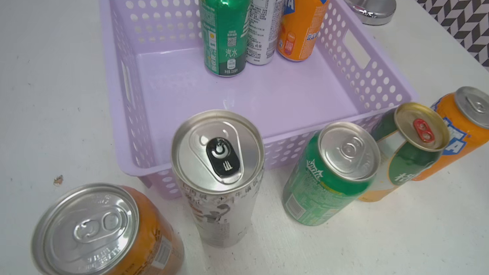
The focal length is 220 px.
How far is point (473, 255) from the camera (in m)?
0.288
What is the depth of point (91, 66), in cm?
32.9
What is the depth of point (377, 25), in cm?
51.0
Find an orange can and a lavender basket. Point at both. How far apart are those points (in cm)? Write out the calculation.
Orange can: pixel (106, 244), depth ~ 12.8 cm
Lavender basket: pixel (347, 83), depth ~ 37.8 cm
Difference in the image plane ~ 29.0 cm
Depth difference = 37.8 - 12.8 = 25.0 cm
Straight-line distance = sqrt(difference in the image plane**2 + depth difference**2) = sqrt(29.0**2 + 25.0**2) = 38.3 cm
